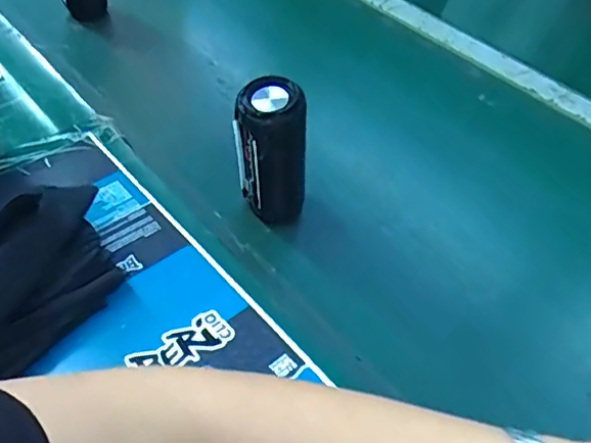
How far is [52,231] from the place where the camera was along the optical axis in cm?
46.7

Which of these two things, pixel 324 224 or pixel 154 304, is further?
pixel 324 224

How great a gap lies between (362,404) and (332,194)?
0.319 metres

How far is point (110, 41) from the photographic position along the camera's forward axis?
0.843 meters

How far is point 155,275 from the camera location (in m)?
0.516

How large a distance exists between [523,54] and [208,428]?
1209 mm

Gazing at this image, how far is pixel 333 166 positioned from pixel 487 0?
0.828 meters

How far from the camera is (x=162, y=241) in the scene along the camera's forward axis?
54.7 centimetres

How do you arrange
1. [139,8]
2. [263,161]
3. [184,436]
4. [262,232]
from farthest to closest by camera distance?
[139,8]
[262,232]
[263,161]
[184,436]

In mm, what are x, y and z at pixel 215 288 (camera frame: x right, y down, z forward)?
(-70, 58, 503)

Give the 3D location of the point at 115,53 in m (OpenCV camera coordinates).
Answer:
(-0.265, -0.247, 0.847)

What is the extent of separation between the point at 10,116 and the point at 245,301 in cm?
36.6

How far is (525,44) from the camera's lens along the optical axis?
123.9 centimetres

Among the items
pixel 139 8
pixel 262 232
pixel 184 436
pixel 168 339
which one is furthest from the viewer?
pixel 139 8

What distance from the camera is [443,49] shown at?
813 mm

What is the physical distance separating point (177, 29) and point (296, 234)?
513mm

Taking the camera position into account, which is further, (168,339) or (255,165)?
(255,165)

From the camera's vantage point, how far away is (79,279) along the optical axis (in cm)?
47.3

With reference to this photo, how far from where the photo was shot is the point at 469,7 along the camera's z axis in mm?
1237

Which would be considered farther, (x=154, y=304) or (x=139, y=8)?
(x=139, y=8)

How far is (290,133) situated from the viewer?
1.680 feet

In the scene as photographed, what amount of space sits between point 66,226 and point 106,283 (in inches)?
2.30

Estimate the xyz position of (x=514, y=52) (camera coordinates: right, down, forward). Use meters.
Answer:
(0.474, -0.366, 1.246)
